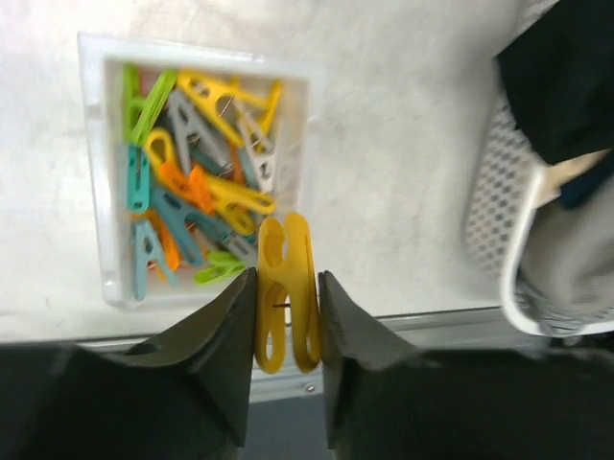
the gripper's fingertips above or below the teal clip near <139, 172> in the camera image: below
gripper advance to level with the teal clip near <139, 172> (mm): 97
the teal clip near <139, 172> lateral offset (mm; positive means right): -100
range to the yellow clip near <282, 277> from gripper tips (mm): 20
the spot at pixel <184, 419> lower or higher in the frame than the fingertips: lower
